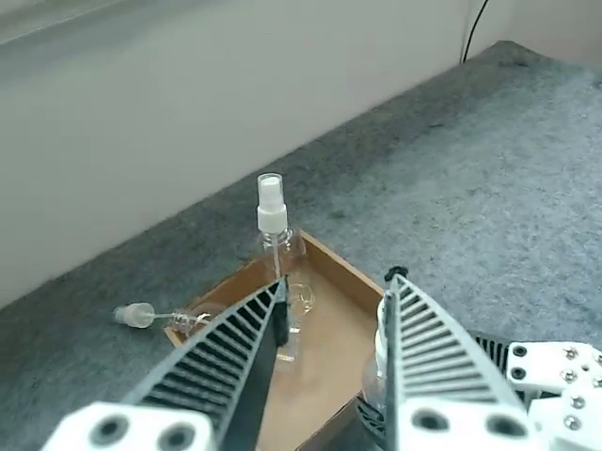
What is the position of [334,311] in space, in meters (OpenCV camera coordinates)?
(0.031, 0.080, 0.392)

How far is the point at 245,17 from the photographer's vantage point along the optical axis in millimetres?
450

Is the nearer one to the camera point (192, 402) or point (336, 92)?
point (192, 402)

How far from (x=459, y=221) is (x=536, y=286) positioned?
9.8 cm

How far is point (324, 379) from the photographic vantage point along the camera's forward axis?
1.140ft

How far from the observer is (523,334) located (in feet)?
1.14

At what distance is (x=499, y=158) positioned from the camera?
50.4 centimetres

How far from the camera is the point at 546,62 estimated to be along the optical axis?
63.7 centimetres

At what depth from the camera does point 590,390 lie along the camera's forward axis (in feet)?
0.47

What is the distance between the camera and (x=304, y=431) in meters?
0.32

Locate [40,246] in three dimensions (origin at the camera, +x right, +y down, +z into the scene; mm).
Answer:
(-277, 23, 454)

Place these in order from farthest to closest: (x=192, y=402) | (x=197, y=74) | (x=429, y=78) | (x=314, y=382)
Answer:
1. (x=429, y=78)
2. (x=197, y=74)
3. (x=314, y=382)
4. (x=192, y=402)

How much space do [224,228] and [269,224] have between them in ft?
0.61

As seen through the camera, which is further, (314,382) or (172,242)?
(172,242)

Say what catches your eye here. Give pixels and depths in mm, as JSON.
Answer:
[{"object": "pale wall", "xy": [187, 112], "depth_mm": 470}]

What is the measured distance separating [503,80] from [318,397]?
0.53 meters

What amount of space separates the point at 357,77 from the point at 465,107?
0.507 ft

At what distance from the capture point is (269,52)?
1.597 feet
